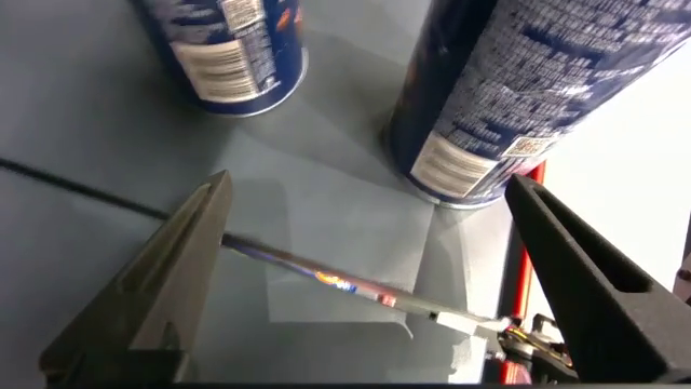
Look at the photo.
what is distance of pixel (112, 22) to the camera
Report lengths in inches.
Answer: 8
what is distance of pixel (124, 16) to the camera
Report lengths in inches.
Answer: 8
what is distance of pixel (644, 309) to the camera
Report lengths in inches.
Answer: 3
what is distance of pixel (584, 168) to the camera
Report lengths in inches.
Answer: 7
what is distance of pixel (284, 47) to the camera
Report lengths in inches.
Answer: 6
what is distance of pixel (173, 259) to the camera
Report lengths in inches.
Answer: 3
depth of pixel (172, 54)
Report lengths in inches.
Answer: 6
